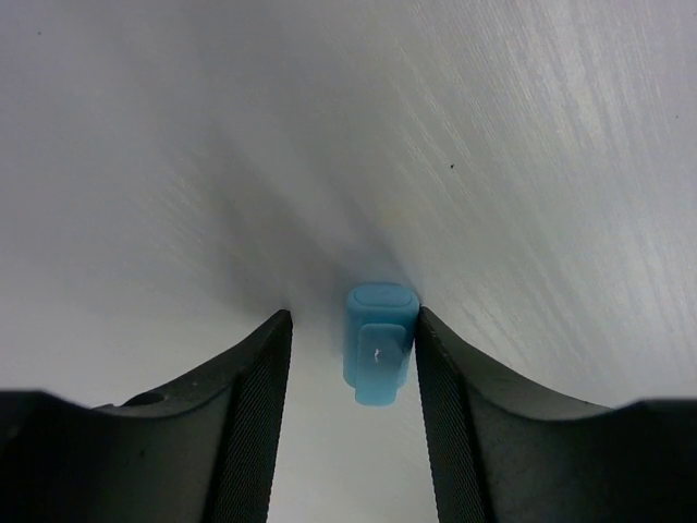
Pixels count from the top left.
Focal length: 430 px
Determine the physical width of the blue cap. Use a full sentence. The blue cap is roughly 21 millimetres across.
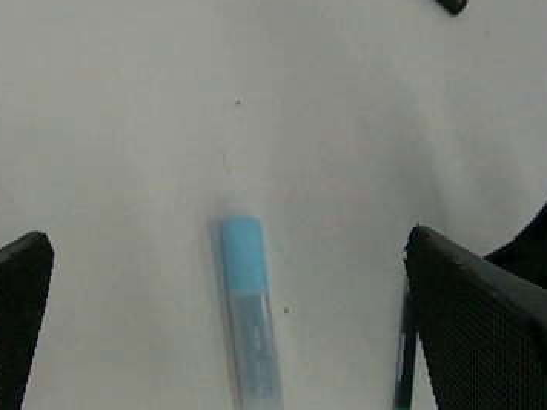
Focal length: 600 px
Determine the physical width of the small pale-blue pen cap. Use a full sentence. The small pale-blue pen cap is roughly 23 millimetres across.
